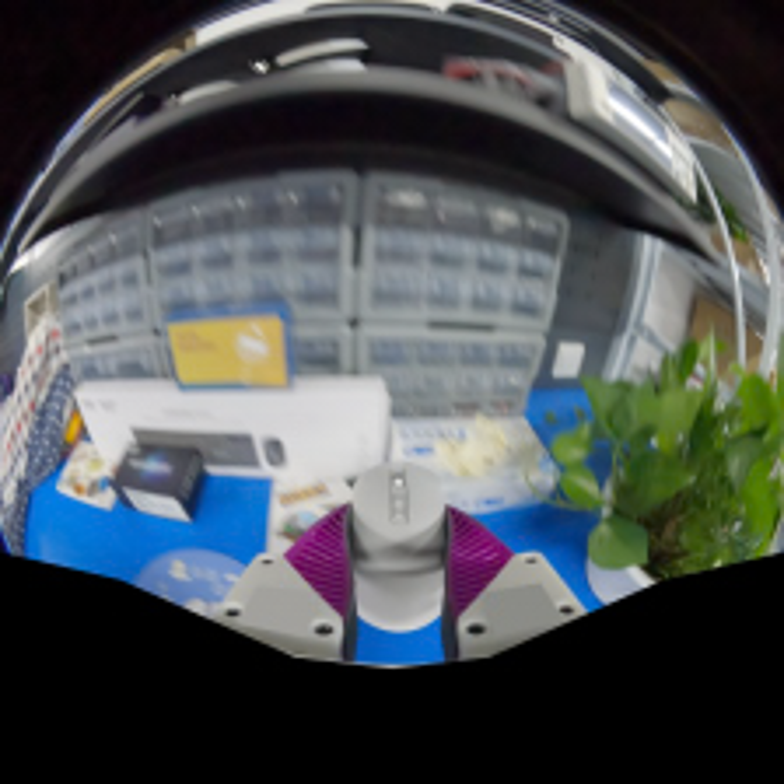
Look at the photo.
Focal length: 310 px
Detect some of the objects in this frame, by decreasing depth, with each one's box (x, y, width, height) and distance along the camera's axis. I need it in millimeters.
1. yellow and blue box: [168, 304, 126, 84], 293 mm
2. small black box: [116, 444, 87, 78], 290 mm

